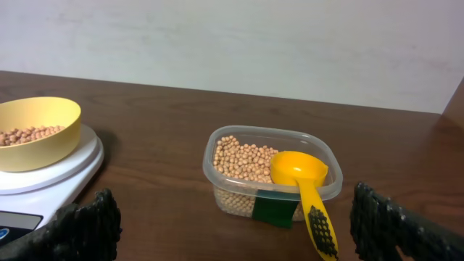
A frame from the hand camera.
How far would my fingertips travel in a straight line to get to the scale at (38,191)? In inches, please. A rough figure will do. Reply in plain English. It's 11 inches.
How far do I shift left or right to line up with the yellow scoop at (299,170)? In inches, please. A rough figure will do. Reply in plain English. Maybe 3 inches to the right.
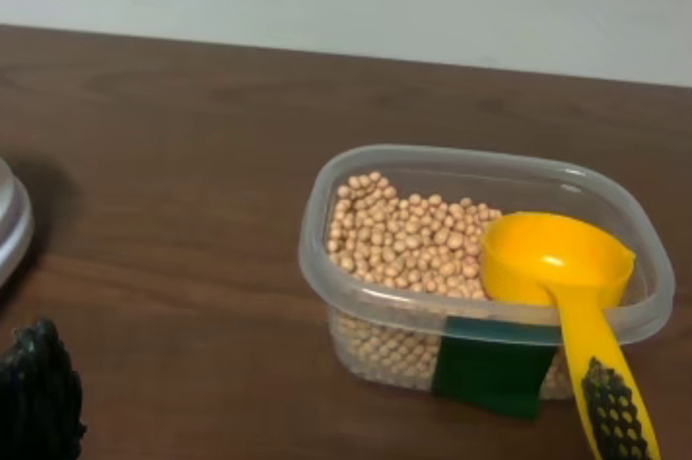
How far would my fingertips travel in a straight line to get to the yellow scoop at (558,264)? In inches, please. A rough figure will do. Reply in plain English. It's 8 inches.
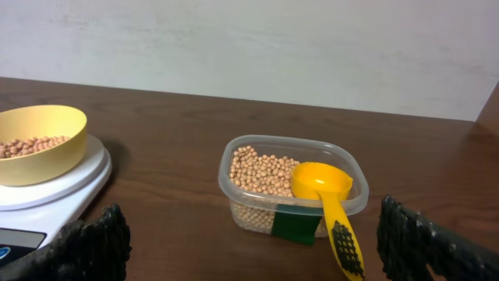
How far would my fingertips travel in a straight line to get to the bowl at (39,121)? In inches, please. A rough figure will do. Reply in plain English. It's 14 inches.
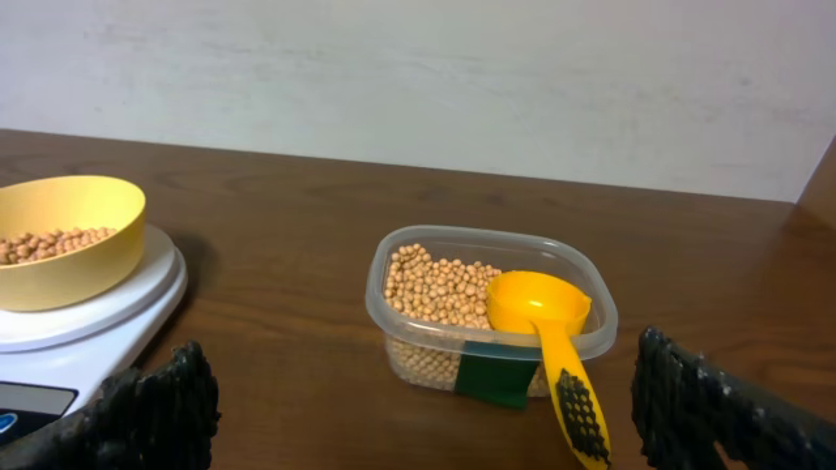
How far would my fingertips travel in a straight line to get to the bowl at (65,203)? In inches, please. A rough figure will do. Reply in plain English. It's 14 inches.
